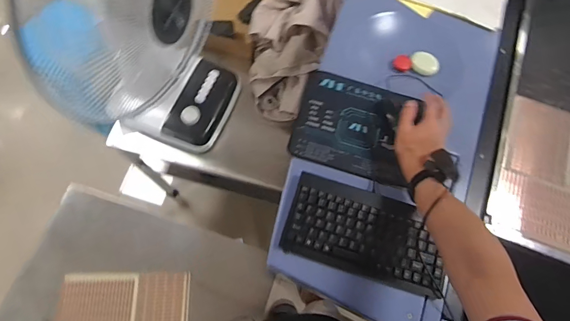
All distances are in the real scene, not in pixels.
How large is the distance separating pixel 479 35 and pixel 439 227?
1.746 ft

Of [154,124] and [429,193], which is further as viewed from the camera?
[154,124]

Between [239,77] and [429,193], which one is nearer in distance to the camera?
[429,193]

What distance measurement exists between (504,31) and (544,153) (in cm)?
29.7

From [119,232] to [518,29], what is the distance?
3.572ft

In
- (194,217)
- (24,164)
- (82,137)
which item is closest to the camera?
(194,217)

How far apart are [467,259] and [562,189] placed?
41.7cm

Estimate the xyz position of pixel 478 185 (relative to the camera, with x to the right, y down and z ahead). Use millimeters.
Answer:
(380, 48, 704)

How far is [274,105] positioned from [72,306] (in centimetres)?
71.4

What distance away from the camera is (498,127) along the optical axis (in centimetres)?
74.2

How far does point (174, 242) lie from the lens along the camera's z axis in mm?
949

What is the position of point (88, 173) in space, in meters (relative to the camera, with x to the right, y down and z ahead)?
(-1.293, 0.088, 2.368)

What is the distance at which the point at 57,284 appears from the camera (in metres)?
0.883

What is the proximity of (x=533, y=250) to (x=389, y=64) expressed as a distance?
0.476 m

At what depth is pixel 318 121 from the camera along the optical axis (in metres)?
0.743

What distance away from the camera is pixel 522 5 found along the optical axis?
0.841m

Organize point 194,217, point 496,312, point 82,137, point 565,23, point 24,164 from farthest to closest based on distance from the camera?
point 82,137 → point 24,164 → point 194,217 → point 565,23 → point 496,312

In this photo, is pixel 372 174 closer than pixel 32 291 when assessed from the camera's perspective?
Yes

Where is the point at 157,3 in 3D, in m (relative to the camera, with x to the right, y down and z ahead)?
(-0.218, -0.269, 0.615)

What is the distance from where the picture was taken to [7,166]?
6.300 ft

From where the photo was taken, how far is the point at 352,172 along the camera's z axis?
2.319ft

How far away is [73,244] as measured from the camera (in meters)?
0.903

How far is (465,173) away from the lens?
0.705 m
